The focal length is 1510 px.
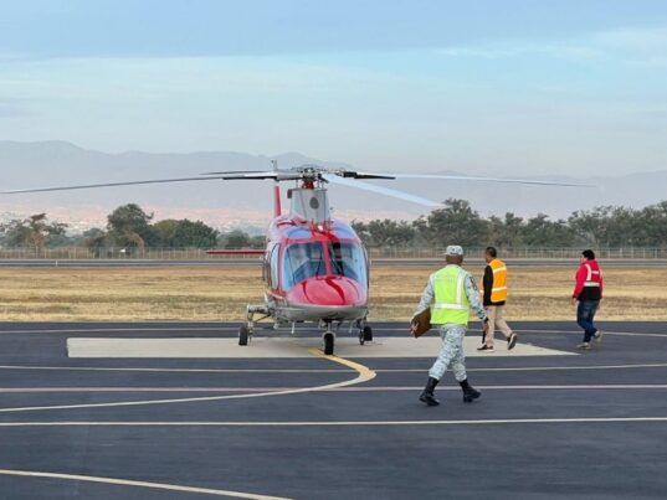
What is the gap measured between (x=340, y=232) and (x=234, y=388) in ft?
29.2

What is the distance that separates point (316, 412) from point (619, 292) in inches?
1871

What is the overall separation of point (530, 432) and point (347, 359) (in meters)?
11.2

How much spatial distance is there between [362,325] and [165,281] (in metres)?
47.7

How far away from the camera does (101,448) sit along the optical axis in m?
15.7

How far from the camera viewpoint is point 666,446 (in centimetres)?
1601

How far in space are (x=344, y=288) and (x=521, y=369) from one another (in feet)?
14.8

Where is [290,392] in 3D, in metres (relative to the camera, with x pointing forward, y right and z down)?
(21.82, -0.63, 2.06)

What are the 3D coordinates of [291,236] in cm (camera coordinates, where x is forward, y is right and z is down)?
(3077, -86, -28)

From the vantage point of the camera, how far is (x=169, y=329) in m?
37.4

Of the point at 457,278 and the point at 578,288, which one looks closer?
the point at 457,278

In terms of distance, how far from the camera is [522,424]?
58.8ft

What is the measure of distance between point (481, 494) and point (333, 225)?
60.1ft

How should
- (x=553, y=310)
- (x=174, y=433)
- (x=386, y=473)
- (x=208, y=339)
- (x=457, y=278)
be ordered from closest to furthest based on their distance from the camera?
(x=386, y=473)
(x=174, y=433)
(x=457, y=278)
(x=208, y=339)
(x=553, y=310)

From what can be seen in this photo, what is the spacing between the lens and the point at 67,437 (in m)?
16.6

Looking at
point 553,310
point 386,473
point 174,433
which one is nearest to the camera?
point 386,473

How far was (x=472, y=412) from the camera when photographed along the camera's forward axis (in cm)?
1926

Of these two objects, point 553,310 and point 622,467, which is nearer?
point 622,467

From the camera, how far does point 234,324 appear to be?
133ft

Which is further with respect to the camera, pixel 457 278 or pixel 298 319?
pixel 298 319

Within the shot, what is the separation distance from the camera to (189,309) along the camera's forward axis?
4885 cm

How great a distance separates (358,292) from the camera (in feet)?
96.0

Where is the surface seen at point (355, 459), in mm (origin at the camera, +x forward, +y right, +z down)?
(15056, 223, 2092)
